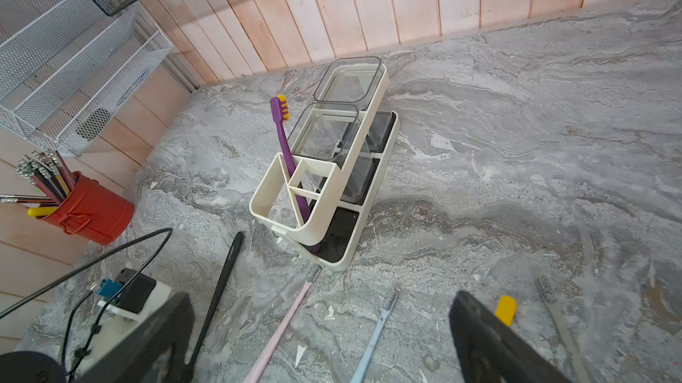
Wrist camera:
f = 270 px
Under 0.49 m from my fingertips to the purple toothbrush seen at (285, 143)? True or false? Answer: True
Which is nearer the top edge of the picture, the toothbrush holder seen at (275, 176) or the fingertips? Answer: The toothbrush holder seen at (275, 176)
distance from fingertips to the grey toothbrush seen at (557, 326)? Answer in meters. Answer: 0.250
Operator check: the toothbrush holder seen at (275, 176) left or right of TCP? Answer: left
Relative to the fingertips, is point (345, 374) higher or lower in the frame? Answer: Lower
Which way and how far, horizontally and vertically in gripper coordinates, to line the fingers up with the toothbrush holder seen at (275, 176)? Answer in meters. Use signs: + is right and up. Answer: -0.058, -0.069
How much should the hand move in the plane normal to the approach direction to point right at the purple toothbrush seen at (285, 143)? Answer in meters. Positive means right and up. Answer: -0.044, -0.031
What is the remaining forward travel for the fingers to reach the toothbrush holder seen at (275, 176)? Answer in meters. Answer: 0.203
